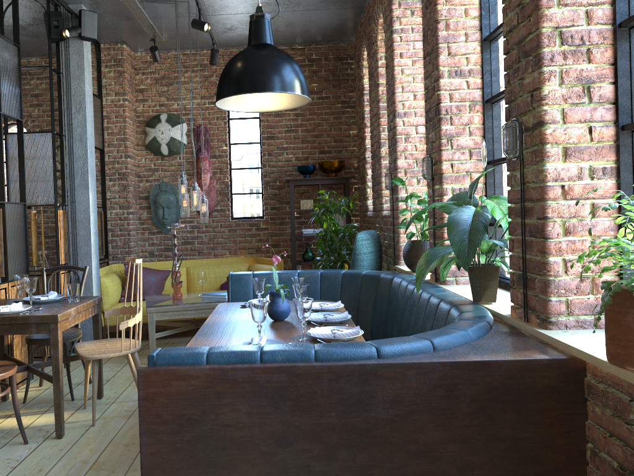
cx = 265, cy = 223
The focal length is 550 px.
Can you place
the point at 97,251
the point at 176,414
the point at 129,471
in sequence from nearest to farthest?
the point at 176,414 → the point at 129,471 → the point at 97,251

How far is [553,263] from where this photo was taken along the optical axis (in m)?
1.86

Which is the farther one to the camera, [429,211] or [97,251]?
[97,251]

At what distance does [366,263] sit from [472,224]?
2.11m

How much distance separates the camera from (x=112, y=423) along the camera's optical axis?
11.1ft

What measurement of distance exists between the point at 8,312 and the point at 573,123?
299cm

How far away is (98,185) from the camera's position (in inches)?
251

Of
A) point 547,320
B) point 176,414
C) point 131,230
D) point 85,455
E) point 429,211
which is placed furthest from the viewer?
point 131,230

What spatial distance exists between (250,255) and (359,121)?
205cm

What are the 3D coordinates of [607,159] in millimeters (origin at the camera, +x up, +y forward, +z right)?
(217, 1845, 1158)

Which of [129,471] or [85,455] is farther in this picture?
[85,455]

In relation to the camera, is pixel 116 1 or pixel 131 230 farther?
pixel 131 230

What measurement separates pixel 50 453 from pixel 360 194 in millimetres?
4417

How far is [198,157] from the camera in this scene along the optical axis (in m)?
6.56

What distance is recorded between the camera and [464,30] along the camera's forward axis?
120 inches

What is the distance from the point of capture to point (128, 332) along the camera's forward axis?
20.1 ft

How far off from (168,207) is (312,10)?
9.15 ft

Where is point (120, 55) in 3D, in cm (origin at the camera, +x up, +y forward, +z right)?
(196, 635, -169)

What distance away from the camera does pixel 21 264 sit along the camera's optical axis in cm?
431

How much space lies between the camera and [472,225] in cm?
225

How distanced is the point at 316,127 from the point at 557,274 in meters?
4.97

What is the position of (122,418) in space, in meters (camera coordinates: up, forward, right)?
(-1.23, 3.46, -0.90)

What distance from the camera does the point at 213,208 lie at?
6658 millimetres
